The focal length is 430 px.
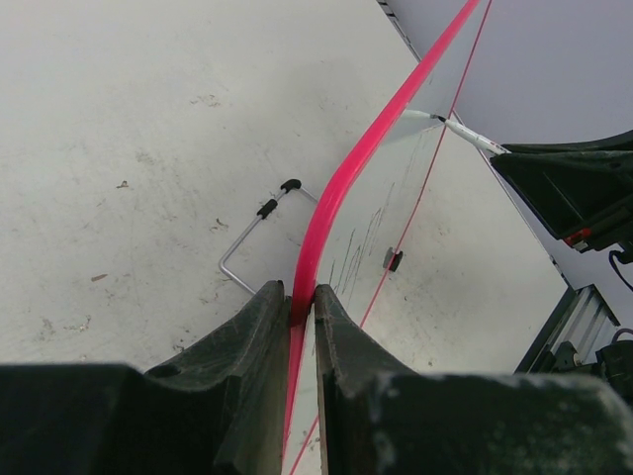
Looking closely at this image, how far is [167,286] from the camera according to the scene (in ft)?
1.217

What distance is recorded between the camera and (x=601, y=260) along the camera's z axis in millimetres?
799

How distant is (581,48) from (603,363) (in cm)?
51.7

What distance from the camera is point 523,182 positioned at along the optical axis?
34.1cm

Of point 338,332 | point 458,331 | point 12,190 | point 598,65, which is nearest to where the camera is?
point 338,332

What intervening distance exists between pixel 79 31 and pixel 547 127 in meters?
0.762

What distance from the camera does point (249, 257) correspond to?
1.413ft

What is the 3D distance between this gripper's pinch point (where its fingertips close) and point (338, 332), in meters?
0.054

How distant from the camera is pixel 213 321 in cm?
38.1

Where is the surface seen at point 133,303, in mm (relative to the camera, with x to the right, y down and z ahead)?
(-151, 54, 349)

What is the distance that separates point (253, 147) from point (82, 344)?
0.911 ft

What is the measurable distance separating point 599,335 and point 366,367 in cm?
86.6

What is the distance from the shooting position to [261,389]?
0.275 ft

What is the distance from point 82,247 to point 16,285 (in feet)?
0.177

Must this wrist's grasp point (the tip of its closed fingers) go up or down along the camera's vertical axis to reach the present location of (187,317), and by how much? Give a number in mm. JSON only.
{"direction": "down", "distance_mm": 50}

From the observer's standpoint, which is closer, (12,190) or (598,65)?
(12,190)

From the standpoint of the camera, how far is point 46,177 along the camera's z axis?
35.2 cm

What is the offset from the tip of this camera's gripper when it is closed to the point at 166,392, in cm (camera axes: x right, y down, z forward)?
(-0.9, -0.4, -10.8)

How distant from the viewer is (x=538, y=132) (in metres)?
0.807

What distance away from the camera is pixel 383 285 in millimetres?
524

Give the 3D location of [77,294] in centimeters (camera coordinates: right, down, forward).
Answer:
(-18.6, 4.4, 32.9)

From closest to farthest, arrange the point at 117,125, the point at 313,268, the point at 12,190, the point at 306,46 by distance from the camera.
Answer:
the point at 313,268 < the point at 12,190 < the point at 117,125 < the point at 306,46

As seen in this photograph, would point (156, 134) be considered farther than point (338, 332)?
Yes

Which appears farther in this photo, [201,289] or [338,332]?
[201,289]

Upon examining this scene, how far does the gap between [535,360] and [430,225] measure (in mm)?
258

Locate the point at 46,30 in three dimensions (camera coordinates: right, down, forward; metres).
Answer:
(-0.262, -0.201, 0.411)

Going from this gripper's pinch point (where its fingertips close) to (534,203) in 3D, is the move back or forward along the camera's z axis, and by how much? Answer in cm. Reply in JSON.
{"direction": "forward", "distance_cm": 19.4}
